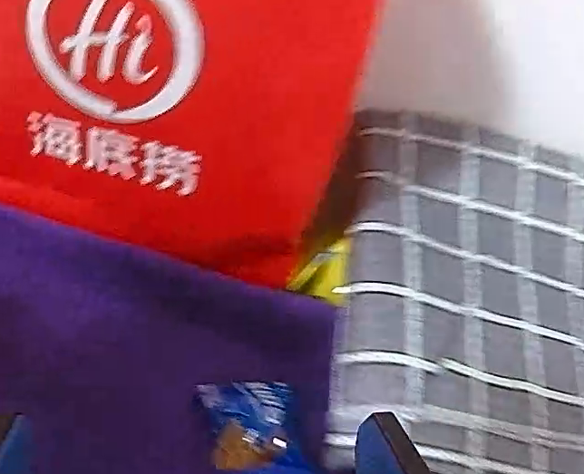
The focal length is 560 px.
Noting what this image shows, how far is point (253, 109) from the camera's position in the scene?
24.8cm

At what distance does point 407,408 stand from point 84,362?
168 millimetres

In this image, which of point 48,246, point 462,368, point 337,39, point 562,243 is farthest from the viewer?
point 562,243

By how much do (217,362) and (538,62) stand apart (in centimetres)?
27.3

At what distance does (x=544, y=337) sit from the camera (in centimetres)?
30.4

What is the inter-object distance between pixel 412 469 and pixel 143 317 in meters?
0.24

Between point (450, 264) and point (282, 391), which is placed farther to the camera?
point (450, 264)

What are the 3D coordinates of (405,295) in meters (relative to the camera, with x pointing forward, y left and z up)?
(0.288, -0.060, -0.030)

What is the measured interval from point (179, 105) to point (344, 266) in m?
0.13

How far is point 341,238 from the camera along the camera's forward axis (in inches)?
12.97

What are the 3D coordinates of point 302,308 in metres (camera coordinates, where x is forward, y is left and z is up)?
(0.304, -0.006, -0.039)

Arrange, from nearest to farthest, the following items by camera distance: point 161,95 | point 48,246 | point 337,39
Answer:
point 337,39 → point 161,95 → point 48,246

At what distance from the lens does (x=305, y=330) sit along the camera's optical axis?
0.985ft

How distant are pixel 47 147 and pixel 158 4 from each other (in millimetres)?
110

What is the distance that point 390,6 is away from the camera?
318 mm

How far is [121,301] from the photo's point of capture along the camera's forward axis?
0.30 m

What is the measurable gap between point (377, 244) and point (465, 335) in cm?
6.9

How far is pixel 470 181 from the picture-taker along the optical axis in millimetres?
347

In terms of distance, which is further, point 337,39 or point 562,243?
point 562,243

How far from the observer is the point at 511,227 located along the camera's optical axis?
0.34 metres

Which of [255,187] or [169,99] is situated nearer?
[169,99]

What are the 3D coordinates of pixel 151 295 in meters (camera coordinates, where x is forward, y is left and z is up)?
(0.303, 0.078, -0.032)

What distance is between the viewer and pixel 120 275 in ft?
0.99
